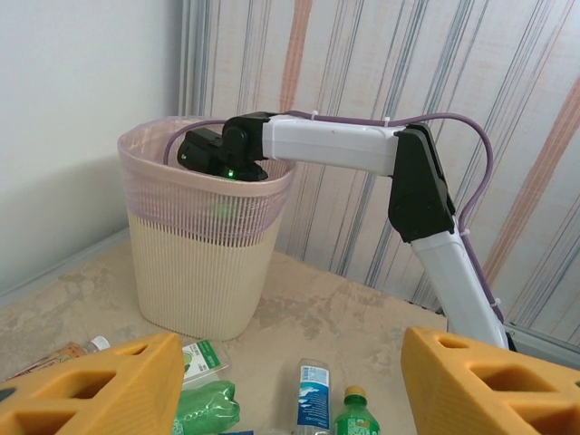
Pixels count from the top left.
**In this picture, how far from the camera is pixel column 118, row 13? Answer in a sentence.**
The z-distance from the camera to pixel column 118, row 13 is 69.8 centimetres.

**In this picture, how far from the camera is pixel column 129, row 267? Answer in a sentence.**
The z-distance from the camera to pixel column 129, row 267 is 71.6 centimetres.

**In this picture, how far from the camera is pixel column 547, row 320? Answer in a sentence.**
The z-distance from the camera to pixel column 547, row 320 is 73.6 centimetres.

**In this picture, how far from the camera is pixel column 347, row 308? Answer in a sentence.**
The z-distance from the camera to pixel column 347, row 308 is 71.8 centimetres.

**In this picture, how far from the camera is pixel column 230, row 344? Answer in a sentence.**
The z-distance from the camera to pixel column 230, row 344 is 58.8 centimetres.

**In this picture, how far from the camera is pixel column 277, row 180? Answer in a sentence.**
The z-distance from the camera to pixel column 277, row 180 is 45.3 centimetres.

